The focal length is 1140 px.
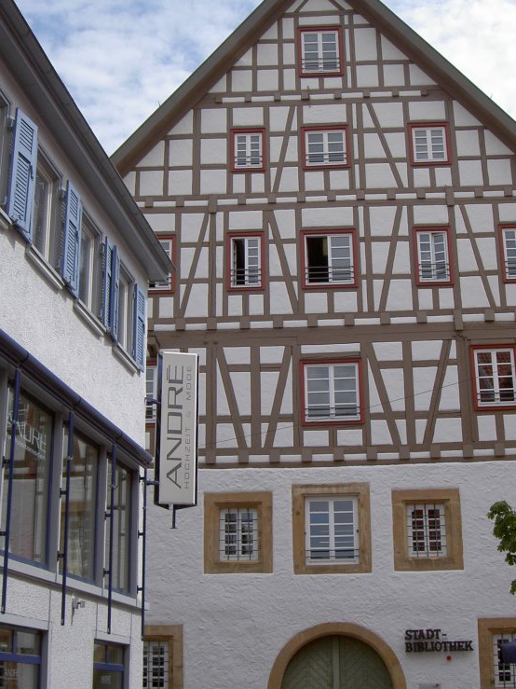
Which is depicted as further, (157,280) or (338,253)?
(338,253)

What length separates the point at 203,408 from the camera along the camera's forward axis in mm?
21961

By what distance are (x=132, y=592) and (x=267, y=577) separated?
6850 mm

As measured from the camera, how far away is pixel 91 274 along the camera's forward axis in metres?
13.8

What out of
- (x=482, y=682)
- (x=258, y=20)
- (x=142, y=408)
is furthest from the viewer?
(x=258, y=20)

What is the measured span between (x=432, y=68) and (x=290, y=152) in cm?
354

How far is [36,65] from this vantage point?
11.3 meters

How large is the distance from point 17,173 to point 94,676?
5641 millimetres

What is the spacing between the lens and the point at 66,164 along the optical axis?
505 inches

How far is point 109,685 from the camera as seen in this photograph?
43.6ft

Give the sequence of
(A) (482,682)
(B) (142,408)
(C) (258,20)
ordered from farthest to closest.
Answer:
(C) (258,20), (A) (482,682), (B) (142,408)

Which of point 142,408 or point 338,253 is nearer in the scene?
point 142,408

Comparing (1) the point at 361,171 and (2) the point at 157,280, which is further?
(1) the point at 361,171

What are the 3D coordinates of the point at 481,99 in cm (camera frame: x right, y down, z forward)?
(464, -509, 2360)

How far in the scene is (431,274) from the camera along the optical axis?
22.7m

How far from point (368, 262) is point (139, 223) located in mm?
8759

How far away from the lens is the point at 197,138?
24.0 m

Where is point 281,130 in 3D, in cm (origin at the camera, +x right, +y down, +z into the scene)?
(50, -449, 2394)

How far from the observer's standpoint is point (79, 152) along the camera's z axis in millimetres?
12813

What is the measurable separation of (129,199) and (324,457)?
346 inches

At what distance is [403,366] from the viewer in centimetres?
2203

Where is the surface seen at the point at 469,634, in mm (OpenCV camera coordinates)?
(3859, 5275, 20563)

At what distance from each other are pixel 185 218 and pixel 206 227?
0.47 meters
